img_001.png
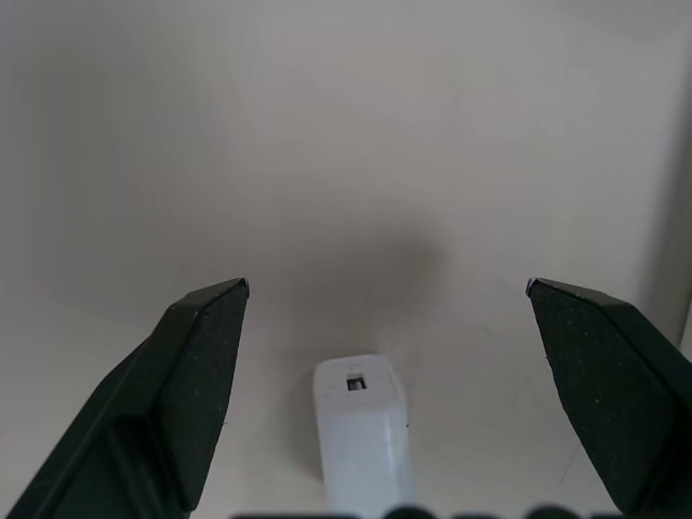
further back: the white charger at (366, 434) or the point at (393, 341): point at (393, 341)
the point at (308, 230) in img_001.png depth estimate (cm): 12.8
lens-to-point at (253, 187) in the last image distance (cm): 12.6
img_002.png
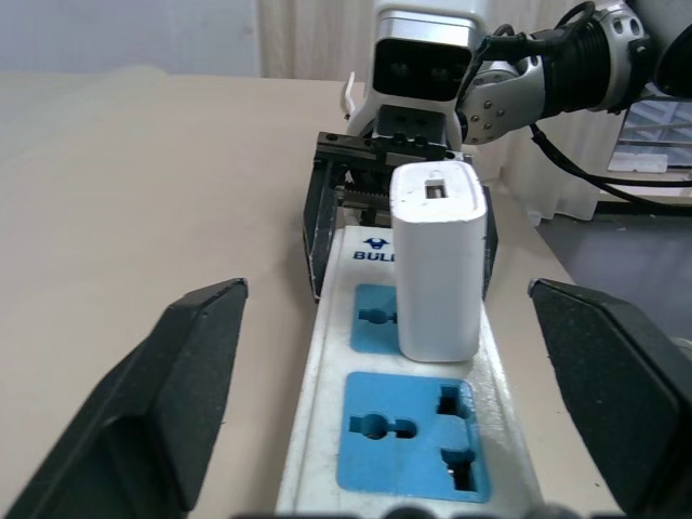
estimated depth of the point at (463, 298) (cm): 10.7
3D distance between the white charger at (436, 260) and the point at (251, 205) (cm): 19.8
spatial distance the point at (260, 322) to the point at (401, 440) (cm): 10.1
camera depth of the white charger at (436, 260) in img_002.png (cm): 10.2
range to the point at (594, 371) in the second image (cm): 7.7
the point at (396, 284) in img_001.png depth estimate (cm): 13.2
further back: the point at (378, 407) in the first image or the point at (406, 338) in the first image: point at (406, 338) in the first image
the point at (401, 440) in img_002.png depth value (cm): 10.0
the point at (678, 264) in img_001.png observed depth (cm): 13.8
